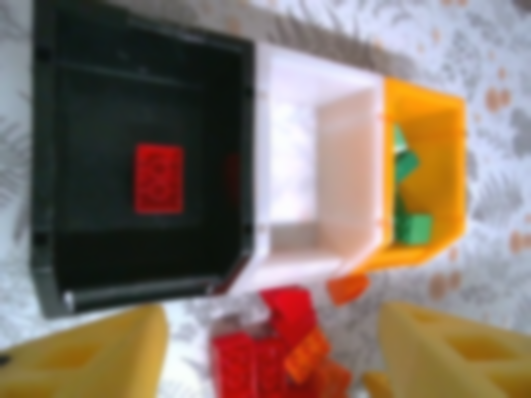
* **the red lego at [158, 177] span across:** 3.3 cm.
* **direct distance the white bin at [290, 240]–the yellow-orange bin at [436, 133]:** 19.5 cm.
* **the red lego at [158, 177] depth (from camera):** 23.5 cm.
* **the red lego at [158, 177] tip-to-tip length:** 4.9 cm.
